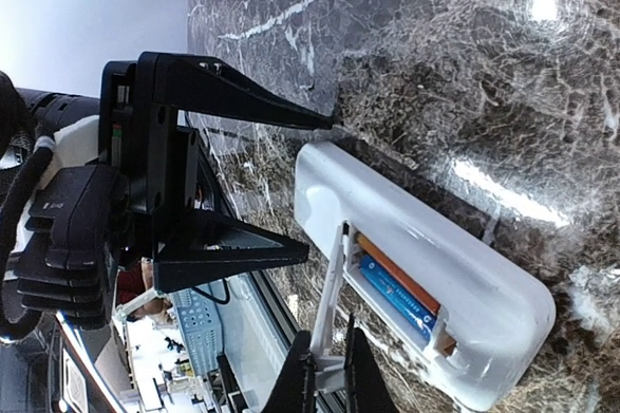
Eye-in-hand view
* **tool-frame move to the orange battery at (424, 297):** Right by 3 cm; up by 1 cm; forward by 1 cm.
